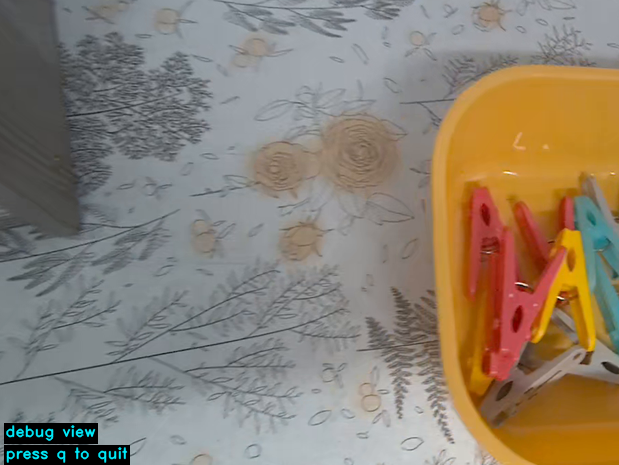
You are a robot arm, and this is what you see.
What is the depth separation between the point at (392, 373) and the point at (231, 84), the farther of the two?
5.7 centimeters
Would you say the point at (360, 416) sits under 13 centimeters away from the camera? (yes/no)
No
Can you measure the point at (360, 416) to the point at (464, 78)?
18.4 centimeters
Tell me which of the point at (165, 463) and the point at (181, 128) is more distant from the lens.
The point at (181, 128)
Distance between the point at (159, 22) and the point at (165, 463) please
20.9 centimeters
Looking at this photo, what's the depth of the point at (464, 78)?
26.4 centimeters
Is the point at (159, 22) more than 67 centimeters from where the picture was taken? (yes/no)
No
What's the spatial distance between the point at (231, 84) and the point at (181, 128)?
3.4 centimeters
